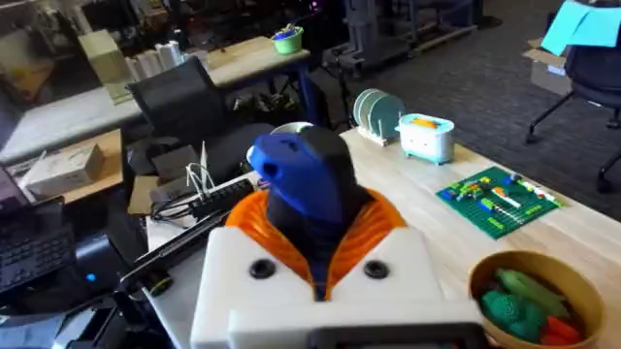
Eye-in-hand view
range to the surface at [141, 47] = 3.520 m
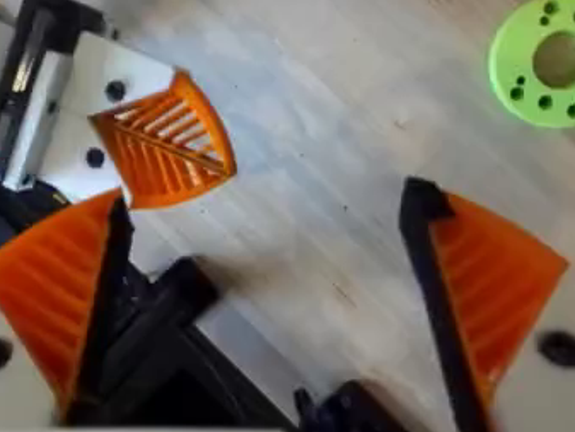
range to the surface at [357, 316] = 0.499 m
